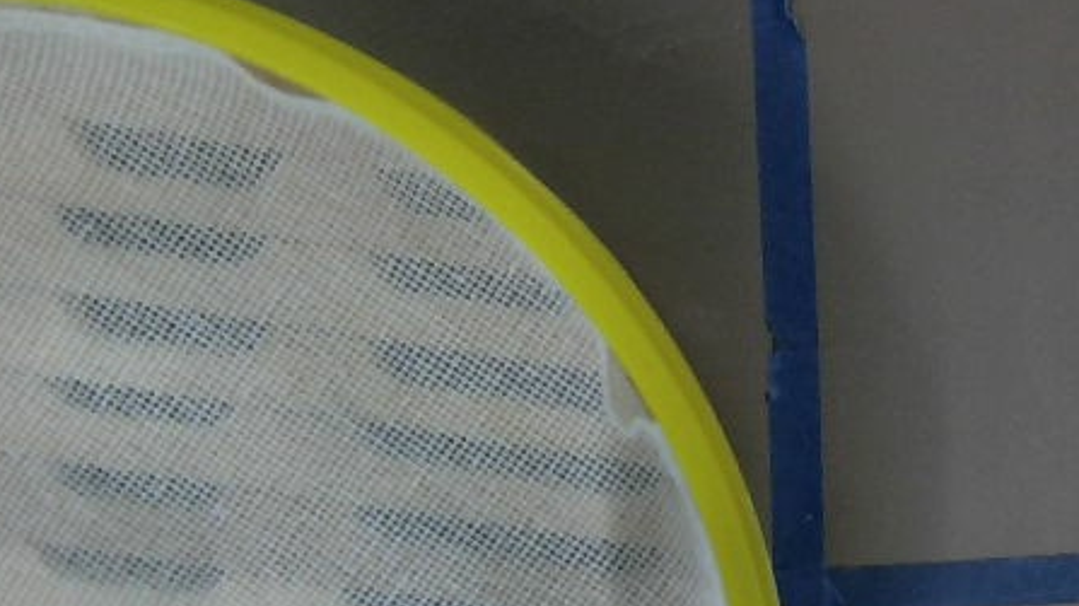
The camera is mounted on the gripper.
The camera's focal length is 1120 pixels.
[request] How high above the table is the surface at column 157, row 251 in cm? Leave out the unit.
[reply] 2.4
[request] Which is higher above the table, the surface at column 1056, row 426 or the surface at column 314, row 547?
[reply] surface at column 314, row 547
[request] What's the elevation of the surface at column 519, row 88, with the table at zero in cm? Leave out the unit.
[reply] 0.0
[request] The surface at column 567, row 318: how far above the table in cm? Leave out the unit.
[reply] 3.0
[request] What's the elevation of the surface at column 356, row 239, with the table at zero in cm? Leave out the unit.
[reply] 2.6
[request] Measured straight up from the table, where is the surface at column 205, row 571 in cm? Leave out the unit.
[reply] 2.0
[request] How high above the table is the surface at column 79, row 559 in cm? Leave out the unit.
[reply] 2.1
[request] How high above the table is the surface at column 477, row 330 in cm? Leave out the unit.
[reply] 2.6
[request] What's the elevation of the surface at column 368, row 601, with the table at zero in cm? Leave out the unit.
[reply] 2.2
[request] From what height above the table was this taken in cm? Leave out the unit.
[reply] 21.0
